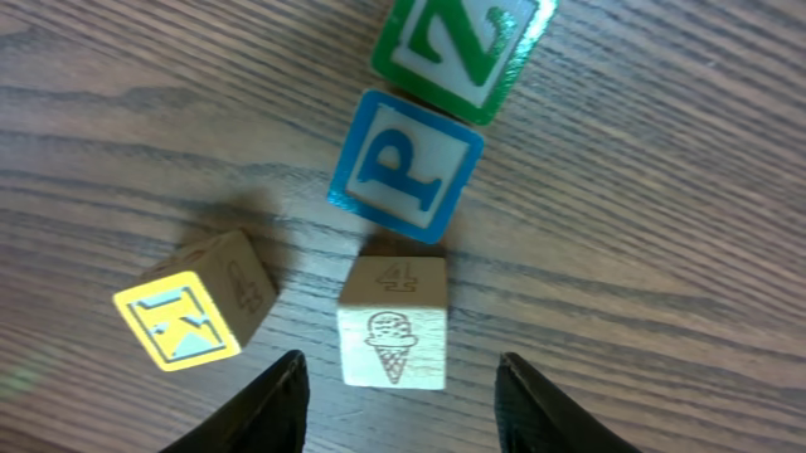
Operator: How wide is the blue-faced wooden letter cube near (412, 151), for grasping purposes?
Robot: 29mm
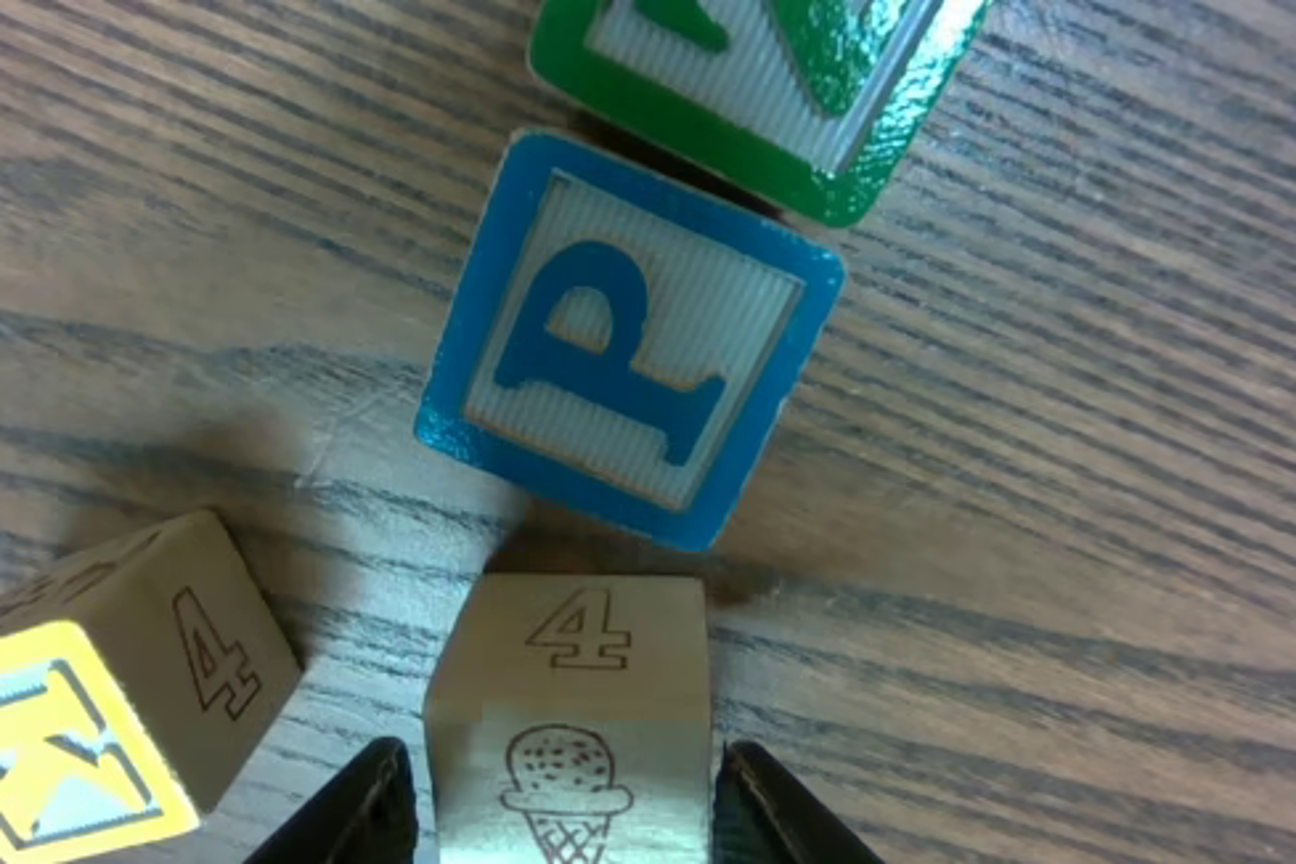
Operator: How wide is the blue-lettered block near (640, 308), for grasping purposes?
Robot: 29mm
